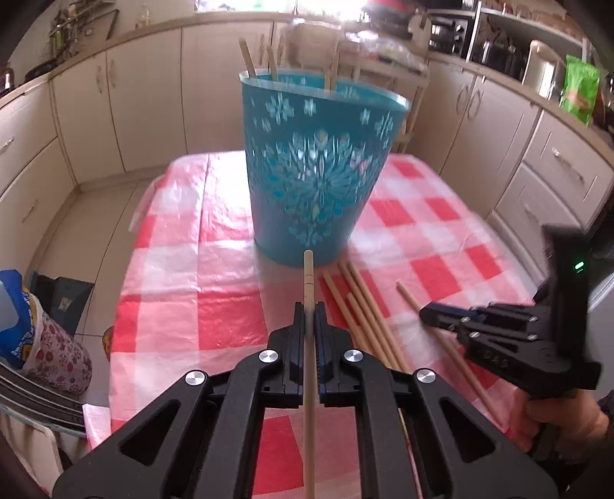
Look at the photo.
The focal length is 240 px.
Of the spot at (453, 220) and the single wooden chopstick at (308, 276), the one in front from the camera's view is the single wooden chopstick at (308, 276).
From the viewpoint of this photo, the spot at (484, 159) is 0.659 m away.
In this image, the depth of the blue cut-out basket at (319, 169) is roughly 0.140 m.
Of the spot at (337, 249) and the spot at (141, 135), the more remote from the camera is the spot at (141, 135).
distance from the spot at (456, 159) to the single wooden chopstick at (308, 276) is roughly 1.003 m
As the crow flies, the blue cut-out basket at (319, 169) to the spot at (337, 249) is 0.099 m.
